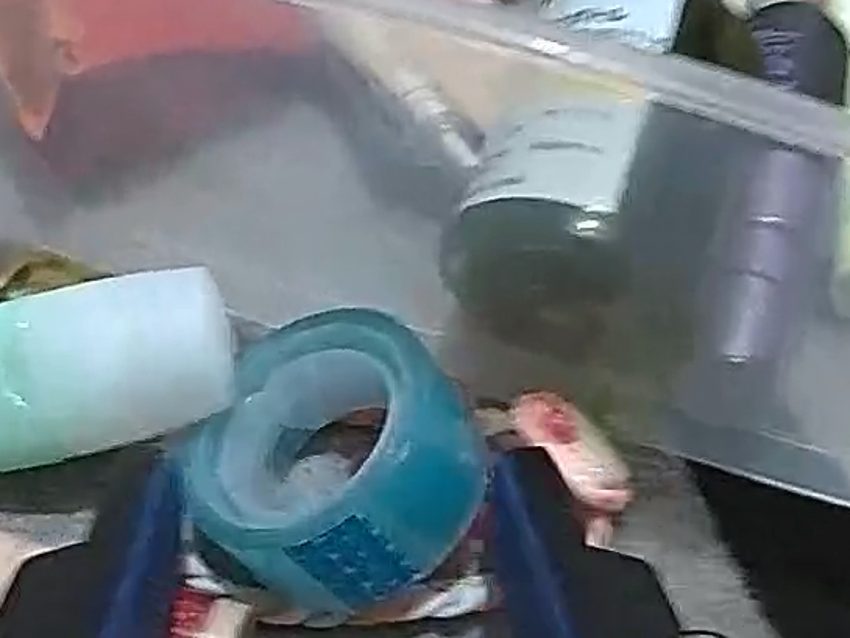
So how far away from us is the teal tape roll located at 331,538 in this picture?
113 mm
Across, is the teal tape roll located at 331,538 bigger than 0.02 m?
yes
